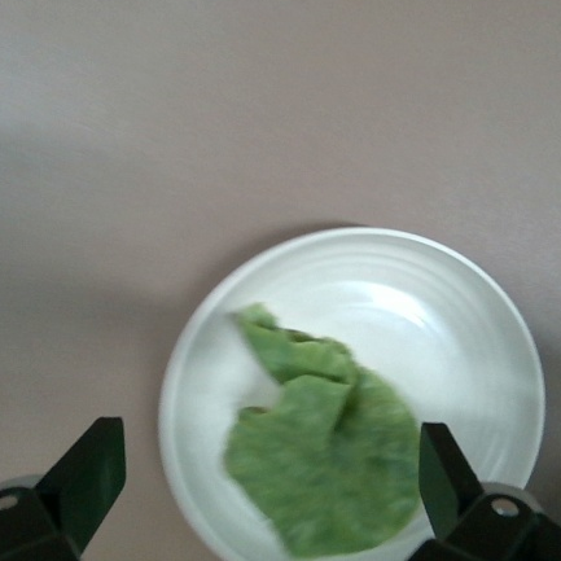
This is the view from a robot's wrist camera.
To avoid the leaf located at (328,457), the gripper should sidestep left.
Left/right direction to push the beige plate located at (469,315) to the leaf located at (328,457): left.
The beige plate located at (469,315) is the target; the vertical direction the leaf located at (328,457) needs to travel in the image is up.
